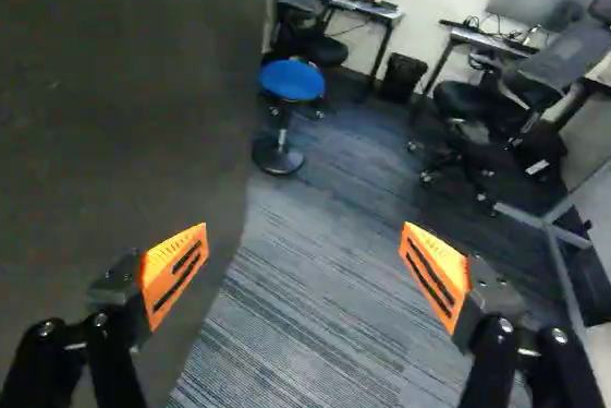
Q1. In a per-half count of items, which half's total, right or left, does the dark bin seen at x=405, y=70 add to?
A1. right

Q2. Is the right half of the image free of the dark bin seen at x=405, y=70?
A2. no

